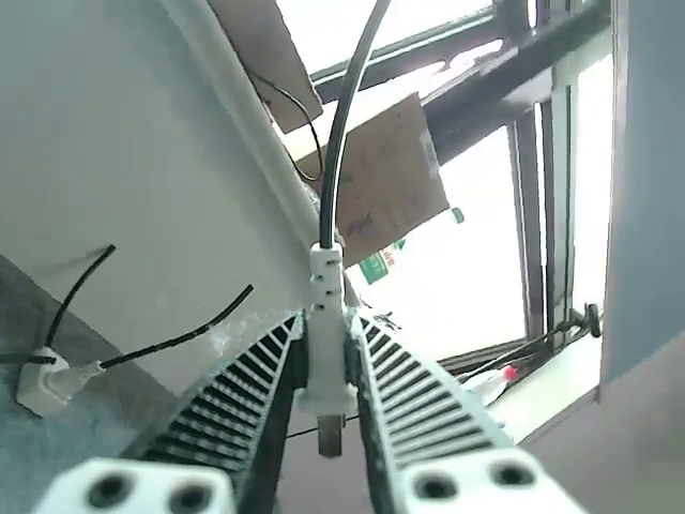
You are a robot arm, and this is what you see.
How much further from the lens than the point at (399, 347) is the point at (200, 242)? approx. 39.7 cm
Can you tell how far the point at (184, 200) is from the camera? approx. 47.4 cm
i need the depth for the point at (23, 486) approx. 29.6 cm
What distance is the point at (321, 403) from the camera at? approx. 13.0 cm
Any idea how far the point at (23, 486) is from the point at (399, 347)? approx. 30.5 cm
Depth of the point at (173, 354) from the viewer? approx. 56.8 cm
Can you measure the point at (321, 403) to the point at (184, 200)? approx. 38.6 cm
